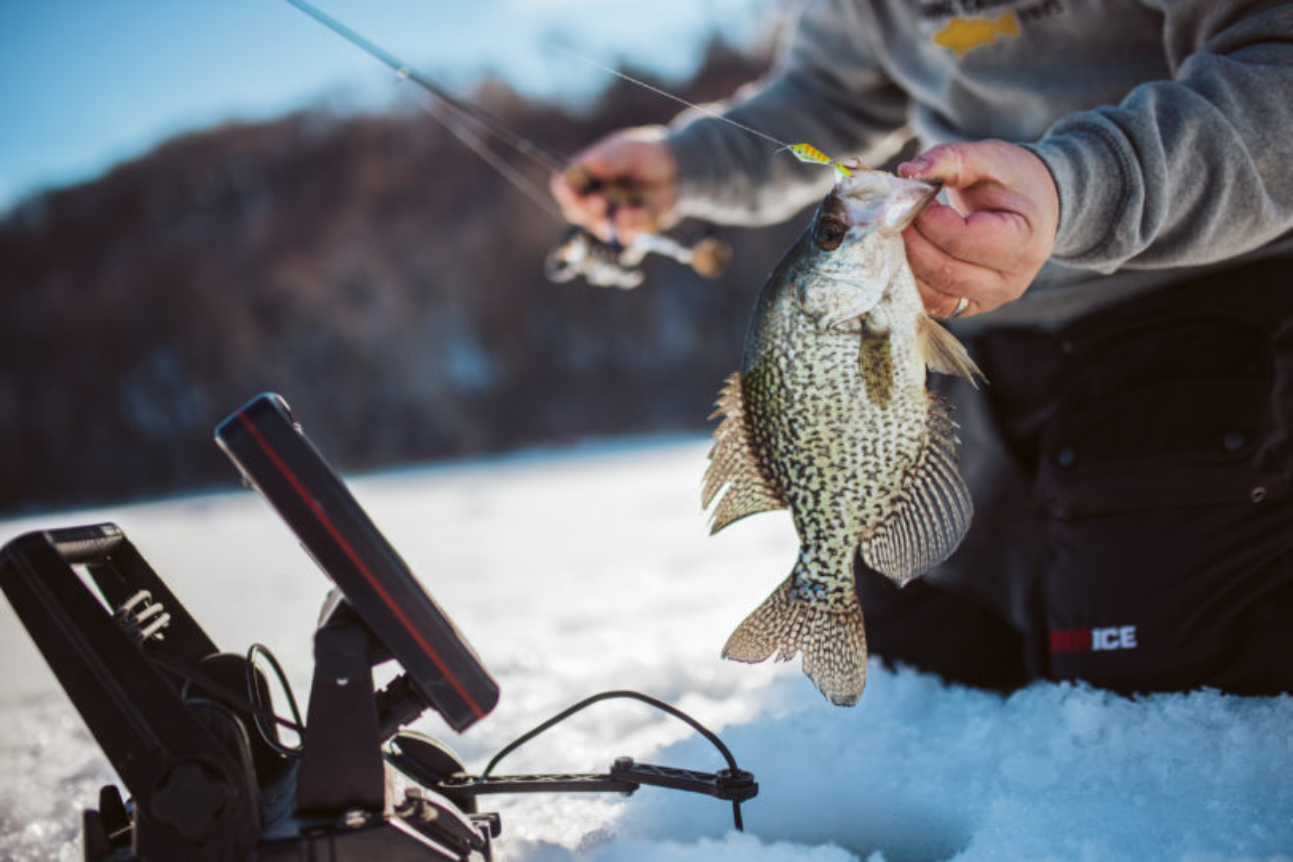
measured depth of the sweatshirt cuff seen at (1084,190): 0.591 m
